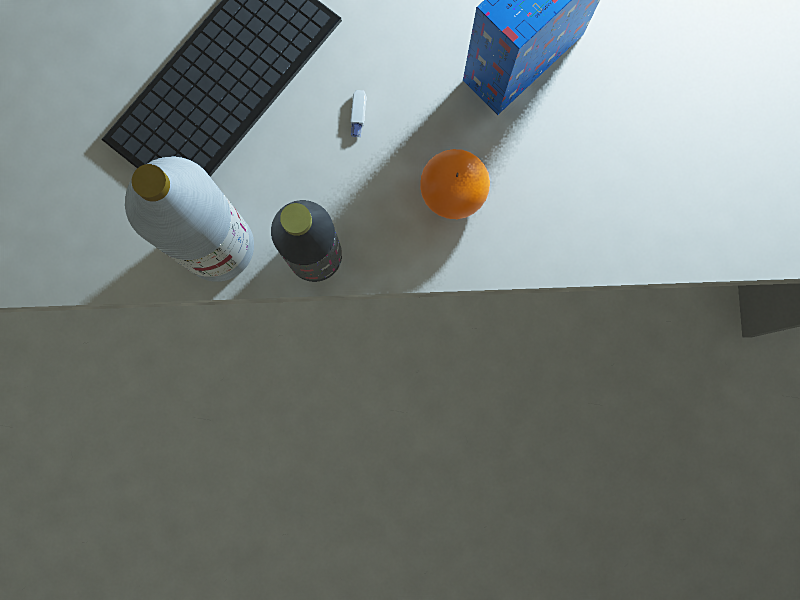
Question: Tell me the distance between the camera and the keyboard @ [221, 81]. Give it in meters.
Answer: 1.130 m.

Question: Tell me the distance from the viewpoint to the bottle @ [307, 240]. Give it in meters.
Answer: 0.945 m.

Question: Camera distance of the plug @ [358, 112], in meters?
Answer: 1.128 m.

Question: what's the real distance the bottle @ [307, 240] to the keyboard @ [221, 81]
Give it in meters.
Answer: 0.303 m.

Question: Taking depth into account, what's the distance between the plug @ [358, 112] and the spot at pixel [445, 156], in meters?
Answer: 0.134 m.

